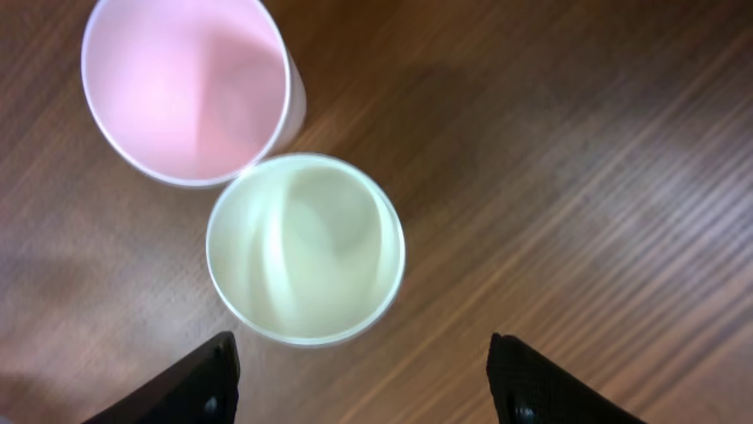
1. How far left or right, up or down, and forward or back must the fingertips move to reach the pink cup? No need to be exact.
Should be 10 cm to the left, 4 cm up and 14 cm forward.
